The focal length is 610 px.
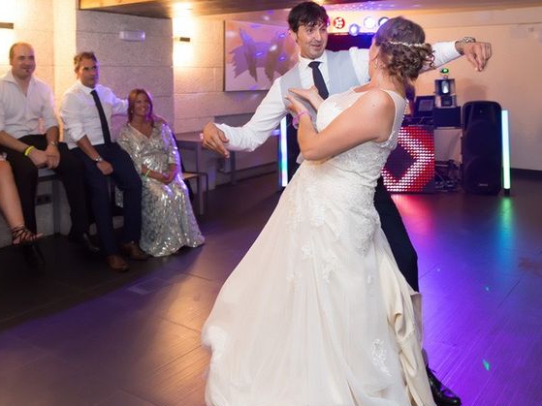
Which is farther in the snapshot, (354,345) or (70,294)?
(70,294)

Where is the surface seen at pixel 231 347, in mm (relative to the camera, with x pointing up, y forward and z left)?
(-535, 2277, 147)

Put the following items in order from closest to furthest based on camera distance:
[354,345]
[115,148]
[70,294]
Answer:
1. [354,345]
2. [70,294]
3. [115,148]

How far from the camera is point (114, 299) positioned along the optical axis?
151 inches

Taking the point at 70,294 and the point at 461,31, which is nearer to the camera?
the point at 70,294

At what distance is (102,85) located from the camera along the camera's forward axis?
5.26 metres

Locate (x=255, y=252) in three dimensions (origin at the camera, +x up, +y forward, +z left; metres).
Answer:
(-0.19, 2.37, 0.06)

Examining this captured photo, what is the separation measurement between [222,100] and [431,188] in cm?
280

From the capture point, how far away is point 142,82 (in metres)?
5.89

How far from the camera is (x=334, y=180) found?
2.16 meters

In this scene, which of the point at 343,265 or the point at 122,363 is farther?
the point at 122,363

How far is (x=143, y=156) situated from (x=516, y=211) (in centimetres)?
383

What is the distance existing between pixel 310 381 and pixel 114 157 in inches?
131

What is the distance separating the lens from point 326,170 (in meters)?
2.20

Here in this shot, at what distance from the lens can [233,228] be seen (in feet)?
18.6

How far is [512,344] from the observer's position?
10.4 ft

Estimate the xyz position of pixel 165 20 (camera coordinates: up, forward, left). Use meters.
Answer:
(1.79, 6.03, 1.04)

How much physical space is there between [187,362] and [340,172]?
1.36m

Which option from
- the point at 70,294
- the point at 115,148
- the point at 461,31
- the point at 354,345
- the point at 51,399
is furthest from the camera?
the point at 461,31

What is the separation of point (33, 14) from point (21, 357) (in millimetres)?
3297

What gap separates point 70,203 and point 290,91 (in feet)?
10.2

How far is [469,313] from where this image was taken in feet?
11.8

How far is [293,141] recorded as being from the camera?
6.98m
